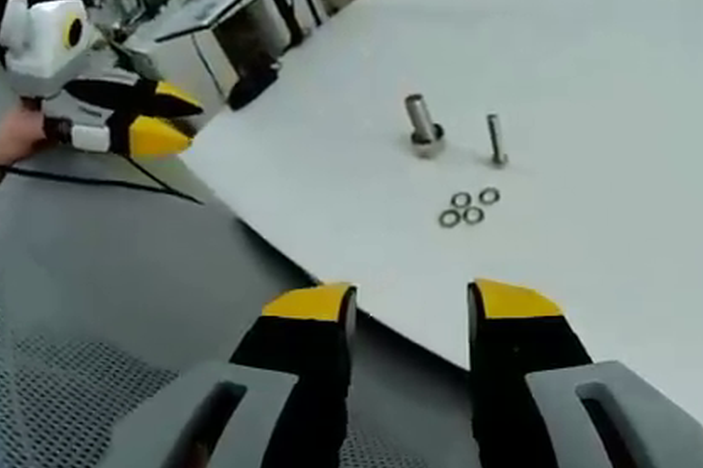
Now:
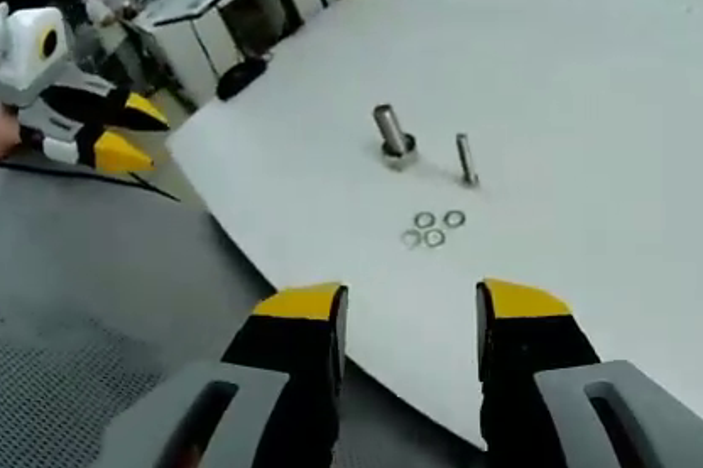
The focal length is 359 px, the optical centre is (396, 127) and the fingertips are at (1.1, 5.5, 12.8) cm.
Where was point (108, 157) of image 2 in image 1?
[144, 141]
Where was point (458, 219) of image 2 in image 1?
[492, 197]
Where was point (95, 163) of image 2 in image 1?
[129, 149]
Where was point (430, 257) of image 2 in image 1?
[468, 234]
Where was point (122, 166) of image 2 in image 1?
[159, 148]
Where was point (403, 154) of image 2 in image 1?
[432, 141]
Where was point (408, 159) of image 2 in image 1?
[437, 147]
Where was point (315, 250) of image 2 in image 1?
[351, 239]
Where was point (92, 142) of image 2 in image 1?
[125, 127]
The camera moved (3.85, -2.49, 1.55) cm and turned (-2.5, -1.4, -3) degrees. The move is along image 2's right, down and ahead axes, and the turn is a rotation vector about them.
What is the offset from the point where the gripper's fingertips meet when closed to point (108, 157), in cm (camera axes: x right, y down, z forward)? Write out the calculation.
Same point in image 1: (144, 141)
Lens distortion: too large to triangulate
Depth ≈ 20.6 cm
Right of the camera ≈ -21.8 cm
Down from the camera ≈ 2.3 cm
From the fingertips = (right, down, depth) - fingertips = (-21.8, 2.3, 20.6) - (1.1, 5.5, 12.8) = (-22.9, -3.2, 7.8) cm
Between the fingers? no
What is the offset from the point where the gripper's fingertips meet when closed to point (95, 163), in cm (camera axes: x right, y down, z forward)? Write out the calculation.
Same point in image 1: (129, 149)
Lens distortion: too large to triangulate
Depth ≈ 20.0 cm
Right of the camera ≈ -22.9 cm
Down from the camera ≈ 2.7 cm
From the fingertips = (right, down, depth) - fingertips = (-22.9, 2.7, 20.0) - (1.1, 5.5, 12.8) = (-24.0, -2.8, 7.2) cm
Between the fingers? no
